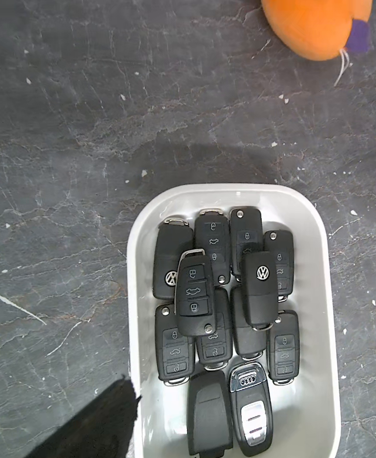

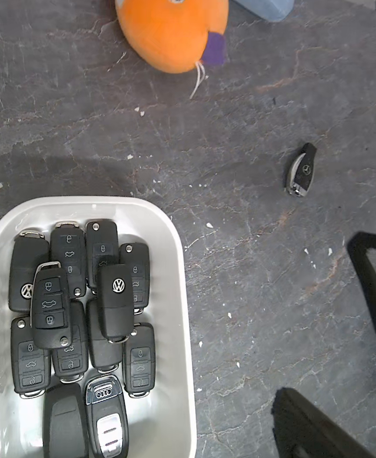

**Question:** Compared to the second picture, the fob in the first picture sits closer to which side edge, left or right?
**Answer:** right

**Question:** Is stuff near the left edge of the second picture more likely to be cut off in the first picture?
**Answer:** no

